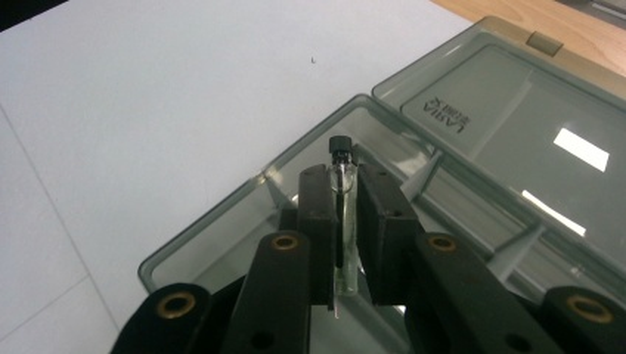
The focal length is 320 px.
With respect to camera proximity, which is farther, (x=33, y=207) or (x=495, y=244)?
(x=33, y=207)

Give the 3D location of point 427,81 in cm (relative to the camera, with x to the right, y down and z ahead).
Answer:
(7.0, -5.8, 19.5)

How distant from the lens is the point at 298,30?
0.247 m

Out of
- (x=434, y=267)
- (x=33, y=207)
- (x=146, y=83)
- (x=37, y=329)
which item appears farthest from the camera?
(x=146, y=83)

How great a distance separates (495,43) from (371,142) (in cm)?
12.1

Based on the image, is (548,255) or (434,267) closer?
(434,267)

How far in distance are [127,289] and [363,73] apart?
0.635 ft

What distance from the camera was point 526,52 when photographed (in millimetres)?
218

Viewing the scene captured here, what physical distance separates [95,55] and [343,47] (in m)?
0.192

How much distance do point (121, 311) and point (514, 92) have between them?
0.849 feet

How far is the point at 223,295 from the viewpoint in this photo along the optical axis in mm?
65

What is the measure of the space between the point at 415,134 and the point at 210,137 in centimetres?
12.5

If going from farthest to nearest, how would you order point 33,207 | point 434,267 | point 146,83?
point 146,83, point 33,207, point 434,267

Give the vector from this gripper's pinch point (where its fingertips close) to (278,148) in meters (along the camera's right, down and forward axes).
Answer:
(-0.030, -0.024, 0.085)

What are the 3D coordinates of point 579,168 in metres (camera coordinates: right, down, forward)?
(0.150, -0.004, 0.178)

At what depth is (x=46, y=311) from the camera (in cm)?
15.9

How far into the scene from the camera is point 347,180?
0.313ft

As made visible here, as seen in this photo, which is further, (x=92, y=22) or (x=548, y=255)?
(x=92, y=22)

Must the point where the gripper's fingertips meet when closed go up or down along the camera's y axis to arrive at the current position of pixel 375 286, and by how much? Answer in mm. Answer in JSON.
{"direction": "down", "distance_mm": 20}

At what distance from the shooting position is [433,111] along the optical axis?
0.184 m

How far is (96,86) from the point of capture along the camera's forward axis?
0.231 metres

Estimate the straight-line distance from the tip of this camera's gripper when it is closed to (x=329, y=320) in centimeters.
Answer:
7.1

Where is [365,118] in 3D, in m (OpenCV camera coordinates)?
(0.031, -0.034, 0.188)

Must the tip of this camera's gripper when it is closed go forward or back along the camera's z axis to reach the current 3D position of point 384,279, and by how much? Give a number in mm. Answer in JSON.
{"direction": "back", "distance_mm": 36}

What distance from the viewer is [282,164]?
0.151 m

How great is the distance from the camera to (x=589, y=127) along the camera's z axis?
191mm

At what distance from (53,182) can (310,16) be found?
8.36 inches
